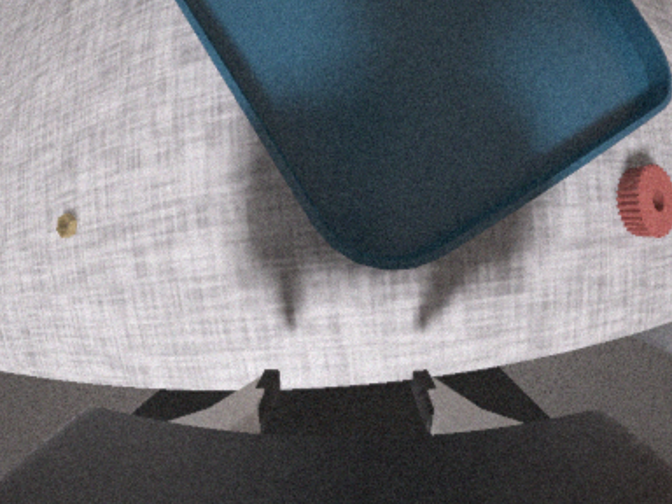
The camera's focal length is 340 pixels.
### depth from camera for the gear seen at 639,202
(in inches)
About 4.9 inches

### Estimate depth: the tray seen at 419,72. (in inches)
About 5.6 inches

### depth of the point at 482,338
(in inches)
About 6.0 inches

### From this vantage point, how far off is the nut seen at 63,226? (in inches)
About 6.2 inches

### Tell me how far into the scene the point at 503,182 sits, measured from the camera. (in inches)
About 5.7 inches

